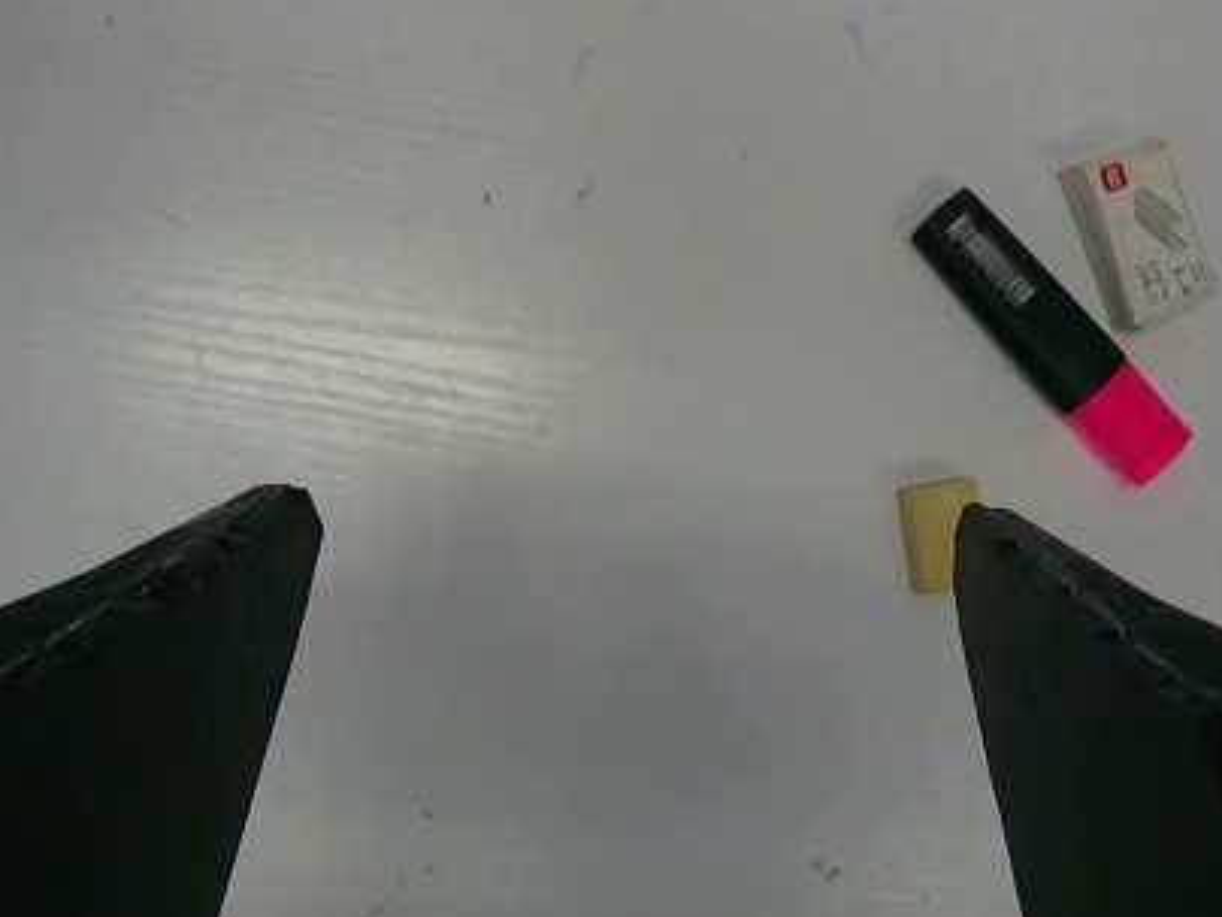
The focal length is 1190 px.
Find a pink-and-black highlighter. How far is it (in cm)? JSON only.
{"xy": [1054, 334], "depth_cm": 35.7}
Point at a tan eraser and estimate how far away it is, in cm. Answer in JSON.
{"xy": [933, 531], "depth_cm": 35.0}
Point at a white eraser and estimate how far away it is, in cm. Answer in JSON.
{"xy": [1135, 231], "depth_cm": 36.3}
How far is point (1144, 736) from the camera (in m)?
0.089
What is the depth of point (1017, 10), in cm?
37.7
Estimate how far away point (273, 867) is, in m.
0.325
